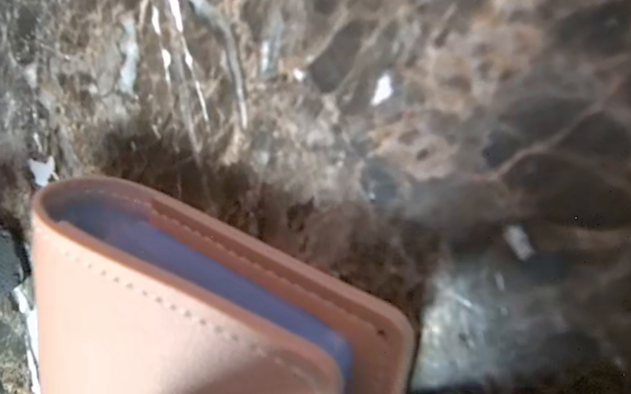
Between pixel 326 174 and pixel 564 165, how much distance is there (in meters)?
0.04

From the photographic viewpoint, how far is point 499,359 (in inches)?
3.39

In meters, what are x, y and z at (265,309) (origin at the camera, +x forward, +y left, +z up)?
(0.090, 0.009, -0.017)

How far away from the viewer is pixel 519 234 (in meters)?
0.08

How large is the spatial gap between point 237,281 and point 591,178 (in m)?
0.05

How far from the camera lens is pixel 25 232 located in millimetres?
148

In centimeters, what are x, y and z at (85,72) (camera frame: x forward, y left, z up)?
(11.9, 5.3, 2.7)

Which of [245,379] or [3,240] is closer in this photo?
[245,379]

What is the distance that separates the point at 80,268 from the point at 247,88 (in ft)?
0.14

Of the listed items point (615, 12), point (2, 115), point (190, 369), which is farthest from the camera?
point (2, 115)

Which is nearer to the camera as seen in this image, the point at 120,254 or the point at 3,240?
the point at 120,254

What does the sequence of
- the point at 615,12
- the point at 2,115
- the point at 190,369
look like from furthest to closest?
the point at 2,115, the point at 190,369, the point at 615,12

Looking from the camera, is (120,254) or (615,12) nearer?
(615,12)

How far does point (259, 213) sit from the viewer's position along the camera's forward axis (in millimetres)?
103

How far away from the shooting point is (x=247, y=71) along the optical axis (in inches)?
3.79

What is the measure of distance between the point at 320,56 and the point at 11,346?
0.468ft

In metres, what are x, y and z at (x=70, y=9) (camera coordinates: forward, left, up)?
(0.117, 0.056, 0.040)

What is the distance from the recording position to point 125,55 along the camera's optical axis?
4.38 inches

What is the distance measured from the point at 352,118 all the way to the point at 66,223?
54 millimetres

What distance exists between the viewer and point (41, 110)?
0.431ft

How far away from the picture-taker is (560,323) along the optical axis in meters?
0.08

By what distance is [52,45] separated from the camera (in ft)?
0.40

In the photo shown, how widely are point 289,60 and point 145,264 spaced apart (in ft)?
0.13
